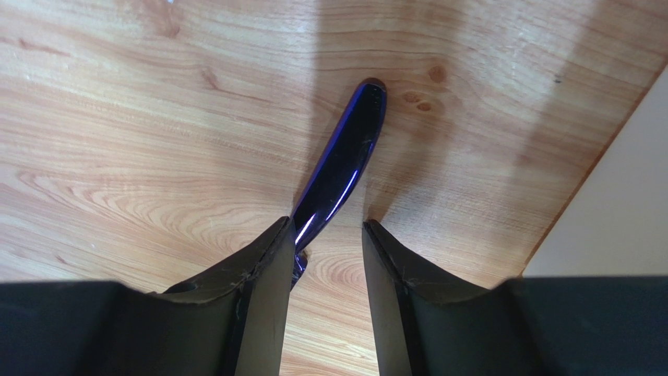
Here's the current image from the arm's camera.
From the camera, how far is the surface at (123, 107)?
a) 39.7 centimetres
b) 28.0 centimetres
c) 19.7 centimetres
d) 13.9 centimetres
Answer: d
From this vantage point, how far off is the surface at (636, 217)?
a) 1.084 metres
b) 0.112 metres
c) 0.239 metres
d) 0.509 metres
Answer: b
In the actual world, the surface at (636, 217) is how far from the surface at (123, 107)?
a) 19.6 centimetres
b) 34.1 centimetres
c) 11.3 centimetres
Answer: a
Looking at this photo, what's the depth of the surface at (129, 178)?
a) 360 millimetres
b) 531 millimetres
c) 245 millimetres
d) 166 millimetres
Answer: d
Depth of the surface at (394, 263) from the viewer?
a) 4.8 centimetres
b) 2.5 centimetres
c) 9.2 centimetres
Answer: c
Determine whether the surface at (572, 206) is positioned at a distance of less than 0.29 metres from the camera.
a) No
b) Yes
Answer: b
